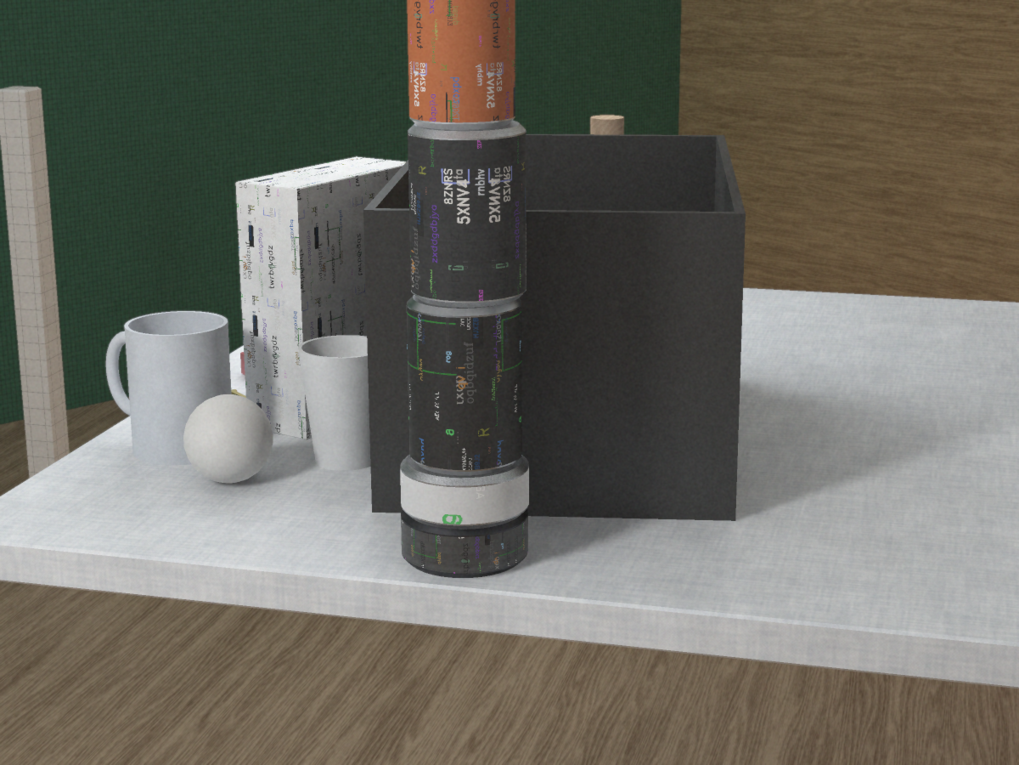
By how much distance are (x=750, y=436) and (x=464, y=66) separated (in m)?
0.495

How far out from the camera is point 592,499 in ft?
4.072

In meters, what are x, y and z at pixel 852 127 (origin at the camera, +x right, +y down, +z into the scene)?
(0.982, -0.732, 5.007)

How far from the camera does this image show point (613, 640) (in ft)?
3.621

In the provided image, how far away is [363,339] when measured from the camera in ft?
4.505

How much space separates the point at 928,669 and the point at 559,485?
0.303 m

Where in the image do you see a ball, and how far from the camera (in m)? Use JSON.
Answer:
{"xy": [228, 439], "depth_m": 1.283}

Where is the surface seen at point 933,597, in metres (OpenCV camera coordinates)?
(0.268, 0.136, 1.102)

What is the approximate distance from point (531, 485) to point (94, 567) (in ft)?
1.007

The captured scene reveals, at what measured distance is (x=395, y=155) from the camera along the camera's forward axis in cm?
476.9

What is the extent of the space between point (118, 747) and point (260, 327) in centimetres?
135.8

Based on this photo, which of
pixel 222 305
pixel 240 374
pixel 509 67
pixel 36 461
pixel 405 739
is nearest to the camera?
pixel 509 67

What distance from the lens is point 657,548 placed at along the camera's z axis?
1.186 m

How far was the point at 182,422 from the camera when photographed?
1.353m

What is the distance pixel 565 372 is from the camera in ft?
3.993

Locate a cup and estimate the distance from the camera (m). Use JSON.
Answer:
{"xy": [337, 399], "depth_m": 1.324}

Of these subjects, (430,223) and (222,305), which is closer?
(430,223)

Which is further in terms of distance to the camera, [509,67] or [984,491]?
[984,491]

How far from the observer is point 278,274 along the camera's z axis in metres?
1.396
